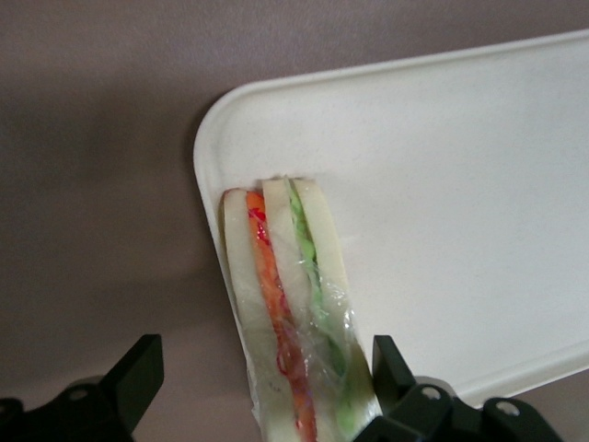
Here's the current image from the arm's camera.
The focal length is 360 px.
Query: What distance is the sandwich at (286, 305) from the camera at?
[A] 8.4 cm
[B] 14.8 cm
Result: B
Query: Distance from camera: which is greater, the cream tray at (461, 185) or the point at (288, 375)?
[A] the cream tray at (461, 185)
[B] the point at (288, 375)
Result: A
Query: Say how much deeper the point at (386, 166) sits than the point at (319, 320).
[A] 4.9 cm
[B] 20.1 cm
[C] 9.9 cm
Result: A
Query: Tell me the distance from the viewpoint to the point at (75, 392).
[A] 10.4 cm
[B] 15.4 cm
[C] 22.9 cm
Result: A
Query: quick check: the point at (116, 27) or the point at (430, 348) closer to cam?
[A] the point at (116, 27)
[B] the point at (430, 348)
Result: A
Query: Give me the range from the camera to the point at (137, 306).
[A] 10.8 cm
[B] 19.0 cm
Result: B
